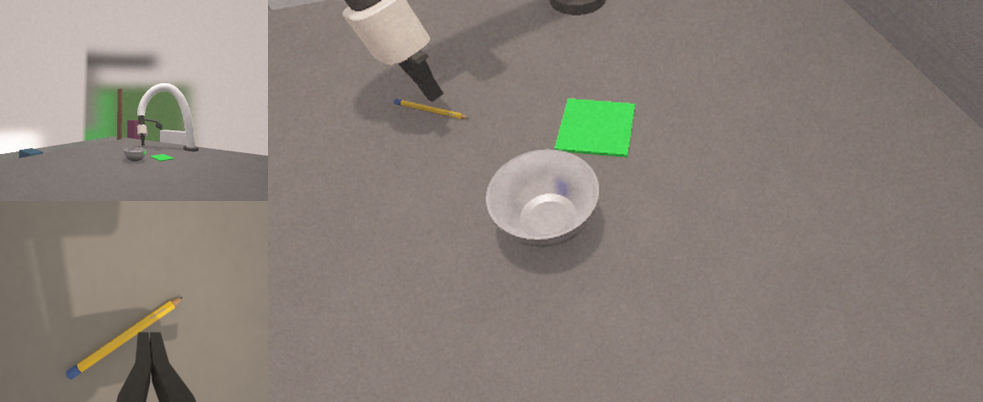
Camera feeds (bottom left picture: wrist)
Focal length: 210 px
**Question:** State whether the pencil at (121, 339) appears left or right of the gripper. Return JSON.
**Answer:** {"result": "left"}

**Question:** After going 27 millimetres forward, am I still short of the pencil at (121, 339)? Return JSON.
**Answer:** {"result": false}

